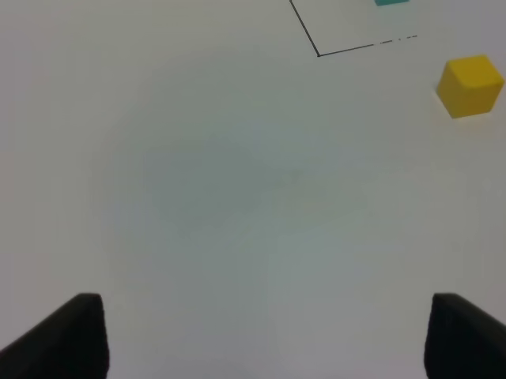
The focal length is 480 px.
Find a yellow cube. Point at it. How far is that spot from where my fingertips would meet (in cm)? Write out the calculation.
Where the fingertips would meet: pixel (270, 309), depth ~ 12.4 cm
Yellow cube: pixel (470, 86), depth ~ 43.9 cm
Ahead = object depth - fingertip depth = 43.9 - 12.4 = 31.5 cm
Right of the fingertips ~ 19.0 cm
Down from the fingertips ~ -12.6 cm
Total distance = sqrt(ahead**2 + right**2 + down**2) = sqrt(31.5**2 + 19.0**2 + (-12.6)**2) = 38.9 cm
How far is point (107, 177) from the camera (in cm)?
41.7
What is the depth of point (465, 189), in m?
0.408
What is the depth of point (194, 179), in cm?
41.5
